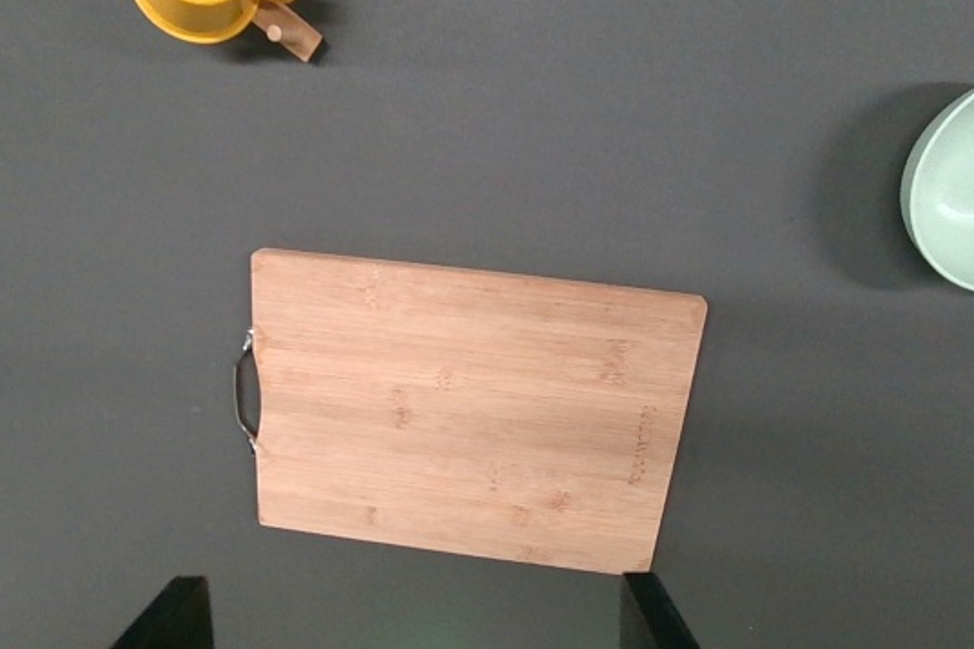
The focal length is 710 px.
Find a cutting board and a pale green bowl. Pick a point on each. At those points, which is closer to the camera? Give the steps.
Cutting board: pixel (483, 414), depth ~ 53.9 cm
Pale green bowl: pixel (971, 173), depth ~ 44.7 cm
Depths: 44.7 < 53.9
Answer: pale green bowl
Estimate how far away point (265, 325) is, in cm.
53.4
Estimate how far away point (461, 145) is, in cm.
48.3
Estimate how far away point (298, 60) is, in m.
0.475
